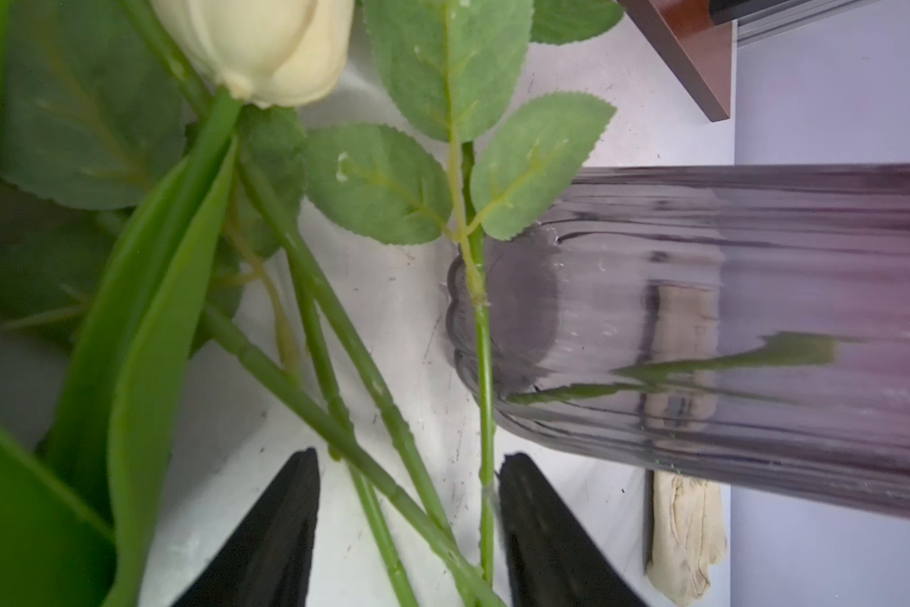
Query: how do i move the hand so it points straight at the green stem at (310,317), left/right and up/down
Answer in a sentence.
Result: 1.2 inches left and 0.8 inches up should do it.
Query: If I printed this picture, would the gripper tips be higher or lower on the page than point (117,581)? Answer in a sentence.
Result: The gripper tips are higher in the picture.
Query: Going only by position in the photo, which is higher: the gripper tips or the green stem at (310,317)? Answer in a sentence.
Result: In the photo, the green stem at (310,317) appears higher than the gripper tips.
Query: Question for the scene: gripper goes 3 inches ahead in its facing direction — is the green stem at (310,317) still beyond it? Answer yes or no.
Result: No
